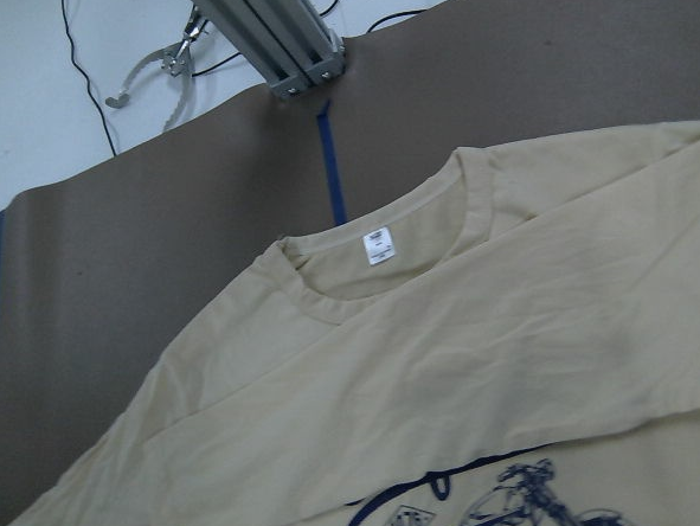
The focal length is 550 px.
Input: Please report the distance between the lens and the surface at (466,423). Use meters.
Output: 0.349 meters.
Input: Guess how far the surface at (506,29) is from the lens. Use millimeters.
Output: 420 millimeters.
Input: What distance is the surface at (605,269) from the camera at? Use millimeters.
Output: 338 millimeters.
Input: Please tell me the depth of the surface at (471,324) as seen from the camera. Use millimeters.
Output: 366 millimeters.
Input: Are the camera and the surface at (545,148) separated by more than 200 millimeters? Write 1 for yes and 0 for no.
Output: 1
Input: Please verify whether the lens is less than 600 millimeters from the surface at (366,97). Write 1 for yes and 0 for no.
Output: 1
